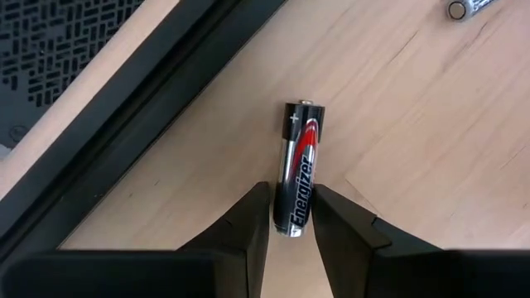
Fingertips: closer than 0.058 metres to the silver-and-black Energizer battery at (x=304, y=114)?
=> Yes.
